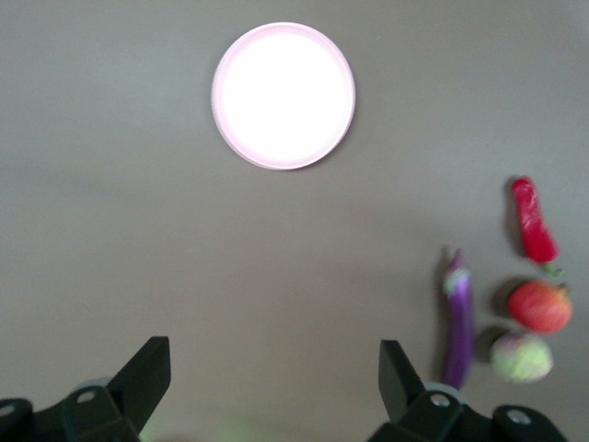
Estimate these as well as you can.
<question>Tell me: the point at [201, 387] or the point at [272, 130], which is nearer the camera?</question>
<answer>the point at [272, 130]</answer>
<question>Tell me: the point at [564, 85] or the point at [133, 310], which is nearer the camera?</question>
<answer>the point at [564, 85]</answer>
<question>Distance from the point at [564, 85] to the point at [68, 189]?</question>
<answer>approximately 0.758m</answer>
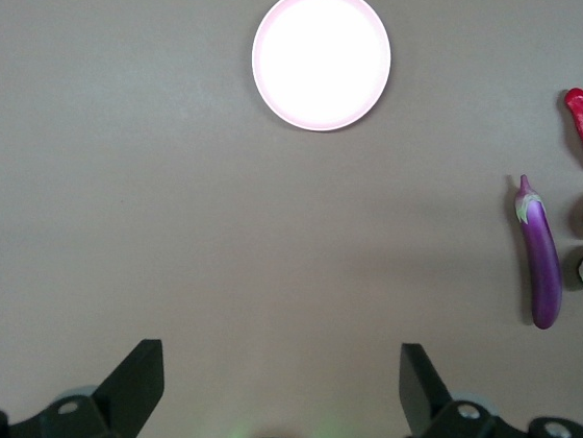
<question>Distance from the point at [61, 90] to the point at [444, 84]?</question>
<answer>approximately 0.580m</answer>
